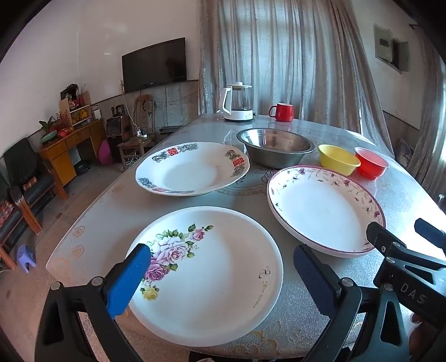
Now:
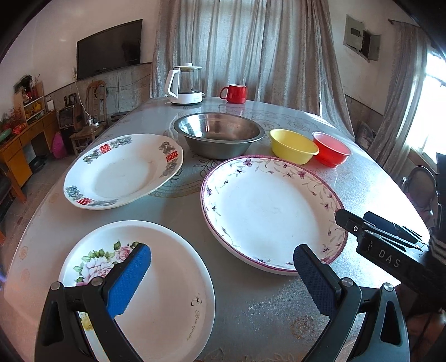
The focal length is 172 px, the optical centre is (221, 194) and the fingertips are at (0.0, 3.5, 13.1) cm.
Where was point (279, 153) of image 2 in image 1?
[326, 166]
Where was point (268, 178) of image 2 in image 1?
[318, 185]
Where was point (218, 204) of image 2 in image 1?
[280, 202]
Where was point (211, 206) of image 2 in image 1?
[274, 202]
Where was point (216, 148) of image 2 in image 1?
[275, 158]
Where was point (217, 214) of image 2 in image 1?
[279, 209]
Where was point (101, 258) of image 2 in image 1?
[174, 237]
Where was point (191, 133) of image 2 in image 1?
[253, 144]
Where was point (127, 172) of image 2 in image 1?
[195, 172]
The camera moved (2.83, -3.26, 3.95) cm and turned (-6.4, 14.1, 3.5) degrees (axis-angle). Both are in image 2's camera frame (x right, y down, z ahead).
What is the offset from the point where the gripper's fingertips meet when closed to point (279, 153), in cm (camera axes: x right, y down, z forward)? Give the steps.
Match in image 1: (326, 166)
Lens distortion: too large to triangulate
Depth: about 33.0 cm
Right of the camera: about 11.7 cm
Down from the camera: about -8.3 cm
From the fingertips = (right, down, depth) - fingertips = (11.7, -8.3, 33.0) - (0.0, 3.5, 13.1) = (11.7, -11.8, 19.9) cm
Is that point where the fingertips would close? no
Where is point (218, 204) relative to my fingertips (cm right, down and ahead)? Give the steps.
Match in image 1: (280, 202)
Lens distortion: small
Without the rotation = (280, 202) rotated by (6.4, -14.1, -3.5) degrees = (235, 181)
Disparity in y = 181 - 204 = -23 px
Pixels from centre = 181 - 194 = -13 px
Depth = (focal length * move down - pixels from centre * move ahead) / disparity = (172 * (-3.26) - (-13) * 3.95) / (-23) = (-560.72 - (-51.35)) / (-23) = -509.37 / (-23) = 22.1 cm
Right of the camera = (x - centre x) * depth / focal length = (218 - 221) * 22.1 / 172 = -0.4 cm
Down from the camera = (y - centre y) * depth / focal length = (204 - 194) * 22.1 / 172 = 1.3 cm
From the fingertips = (right, down, depth) - fingertips = (-0.4, 1.3, 22.1) - (0.0, 3.5, 13.1) = (-0.4, -2.2, 9.0) cm
Is that point where the fingertips would close? no
